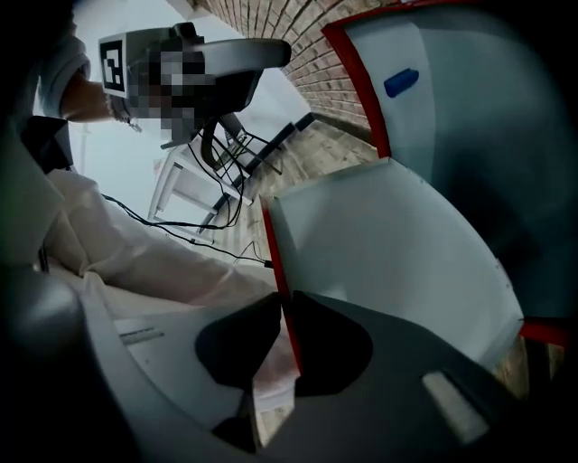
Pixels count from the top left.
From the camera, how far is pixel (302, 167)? Around 90.6cm
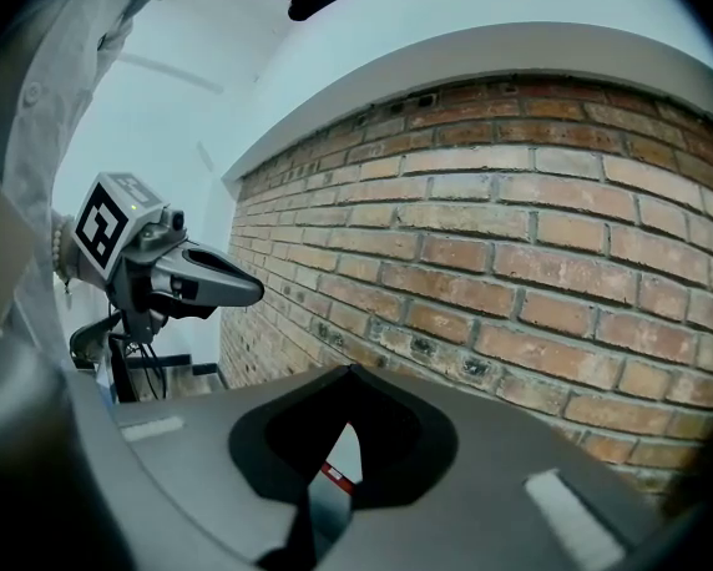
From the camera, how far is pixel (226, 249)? Around 111.9cm
